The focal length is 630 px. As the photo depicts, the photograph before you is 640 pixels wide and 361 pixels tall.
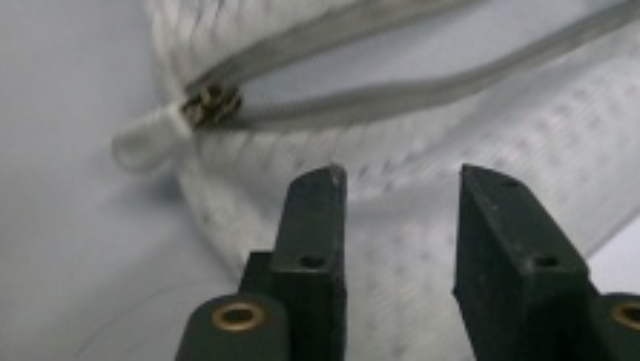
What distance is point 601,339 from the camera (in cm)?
6.4

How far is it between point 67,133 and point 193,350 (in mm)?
96

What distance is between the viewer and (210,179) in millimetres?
128

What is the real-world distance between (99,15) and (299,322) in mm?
121

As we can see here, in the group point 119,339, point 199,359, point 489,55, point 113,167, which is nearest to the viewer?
point 199,359

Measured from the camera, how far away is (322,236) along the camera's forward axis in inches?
3.25

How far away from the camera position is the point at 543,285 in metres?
0.072

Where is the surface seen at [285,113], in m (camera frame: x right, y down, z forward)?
(-0.008, -0.015, 0.144)

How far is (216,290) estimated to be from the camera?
120mm

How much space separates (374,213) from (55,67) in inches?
3.42

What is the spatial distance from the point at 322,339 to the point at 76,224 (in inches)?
3.04

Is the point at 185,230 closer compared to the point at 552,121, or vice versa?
the point at 185,230

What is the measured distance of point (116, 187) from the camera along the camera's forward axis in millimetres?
136

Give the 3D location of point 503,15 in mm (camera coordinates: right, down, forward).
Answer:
(52, -47, 176)

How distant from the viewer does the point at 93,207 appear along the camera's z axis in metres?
0.134

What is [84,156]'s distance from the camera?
0.140m

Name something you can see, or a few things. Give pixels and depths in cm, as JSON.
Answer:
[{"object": "dull bronze slider", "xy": [208, 104], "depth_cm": 13.6}]

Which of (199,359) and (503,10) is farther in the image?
(503,10)
